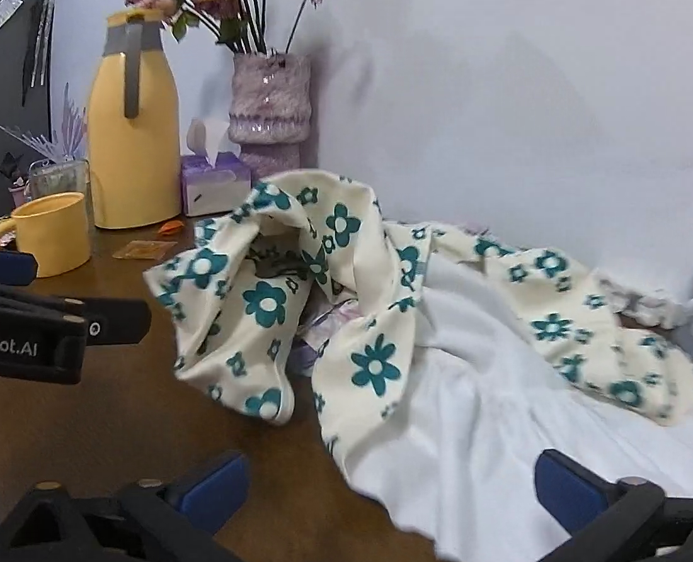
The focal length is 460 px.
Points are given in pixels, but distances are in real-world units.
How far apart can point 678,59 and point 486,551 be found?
492mm

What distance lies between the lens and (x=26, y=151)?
7.000ft

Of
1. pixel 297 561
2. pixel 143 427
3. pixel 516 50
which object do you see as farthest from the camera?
pixel 516 50

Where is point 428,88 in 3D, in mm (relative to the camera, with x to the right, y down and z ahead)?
(105, -266, 600)

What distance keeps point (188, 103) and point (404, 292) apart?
0.973 m

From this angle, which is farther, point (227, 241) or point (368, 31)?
point (368, 31)

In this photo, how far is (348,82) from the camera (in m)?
0.697

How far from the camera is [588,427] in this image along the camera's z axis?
0.804 ft

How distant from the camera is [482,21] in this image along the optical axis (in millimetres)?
513

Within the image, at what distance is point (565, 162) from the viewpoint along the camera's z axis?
49.1 cm

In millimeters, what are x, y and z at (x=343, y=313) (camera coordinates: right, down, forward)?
(-2, 21, 308)

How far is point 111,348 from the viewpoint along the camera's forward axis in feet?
1.139

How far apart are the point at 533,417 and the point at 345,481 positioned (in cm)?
11.6

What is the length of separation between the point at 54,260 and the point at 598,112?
634mm

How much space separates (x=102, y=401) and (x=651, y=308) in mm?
502

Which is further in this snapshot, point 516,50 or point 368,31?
point 368,31

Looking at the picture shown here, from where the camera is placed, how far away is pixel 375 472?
0.735ft

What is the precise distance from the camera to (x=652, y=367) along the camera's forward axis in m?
0.275

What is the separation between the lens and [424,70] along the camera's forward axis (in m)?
0.594

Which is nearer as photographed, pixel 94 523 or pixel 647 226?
pixel 94 523

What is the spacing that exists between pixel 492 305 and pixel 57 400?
318 millimetres

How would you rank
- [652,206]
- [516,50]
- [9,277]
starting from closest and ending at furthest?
[9,277] → [652,206] → [516,50]

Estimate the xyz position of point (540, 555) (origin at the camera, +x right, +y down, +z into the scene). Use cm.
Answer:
(9.1, 13.0, 18.3)
